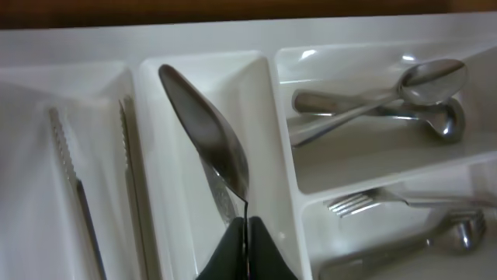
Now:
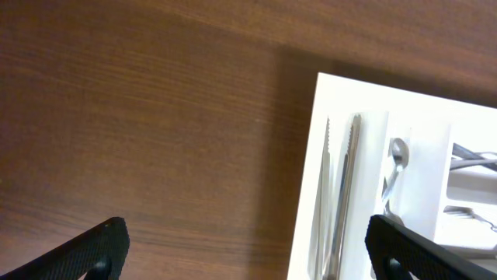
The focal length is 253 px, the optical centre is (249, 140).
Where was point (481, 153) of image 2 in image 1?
[362, 96]
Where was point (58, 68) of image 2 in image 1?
out of view
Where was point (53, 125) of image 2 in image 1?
out of view
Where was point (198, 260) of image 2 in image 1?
out of view
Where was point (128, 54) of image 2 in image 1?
out of view
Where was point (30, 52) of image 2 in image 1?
out of view
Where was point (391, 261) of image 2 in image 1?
on the gripper
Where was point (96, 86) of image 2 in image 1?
out of view
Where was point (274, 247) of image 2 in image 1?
out of view
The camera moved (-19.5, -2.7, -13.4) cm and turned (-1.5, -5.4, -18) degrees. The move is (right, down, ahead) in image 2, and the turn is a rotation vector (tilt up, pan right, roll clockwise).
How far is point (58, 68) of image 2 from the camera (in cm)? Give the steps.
In image 1: out of view, so can't triangulate
Depth ~ 27.5 cm
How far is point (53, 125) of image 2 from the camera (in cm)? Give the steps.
In image 1: out of view, so can't triangulate
Depth ~ 27.6 cm
